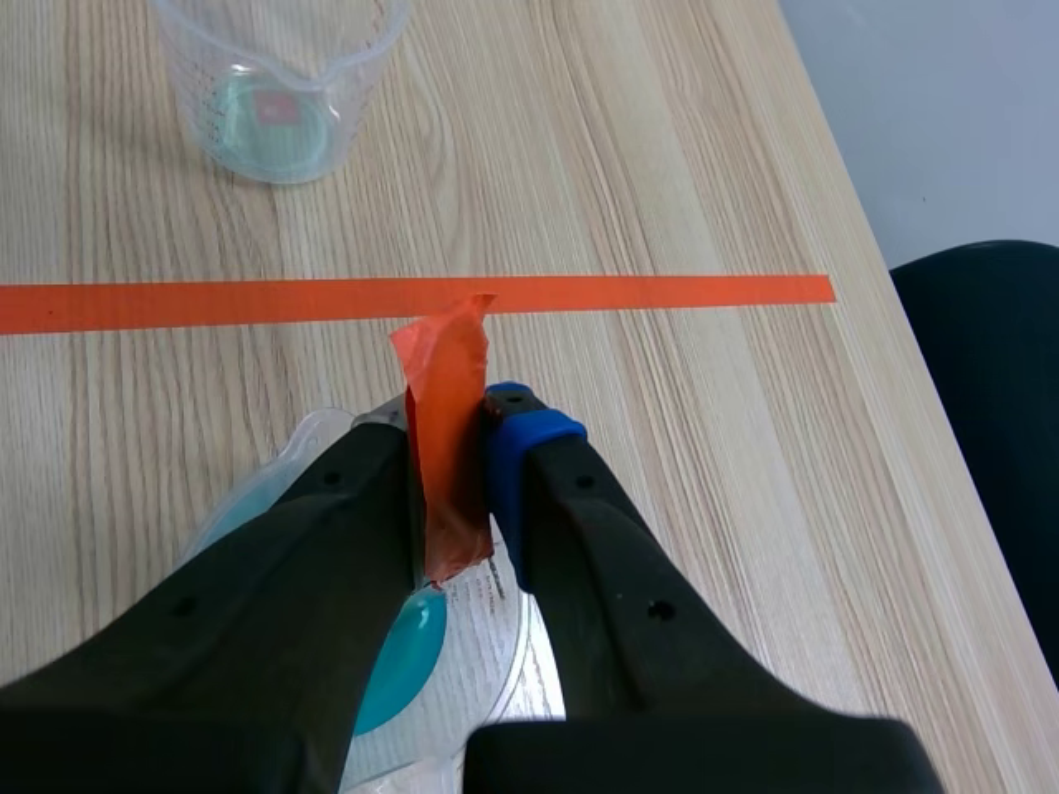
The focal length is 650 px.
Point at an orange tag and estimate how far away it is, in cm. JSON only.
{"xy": [442, 348], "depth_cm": 10.7}
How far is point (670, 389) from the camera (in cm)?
34.7
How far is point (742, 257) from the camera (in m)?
0.402
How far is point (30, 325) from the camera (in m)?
0.238
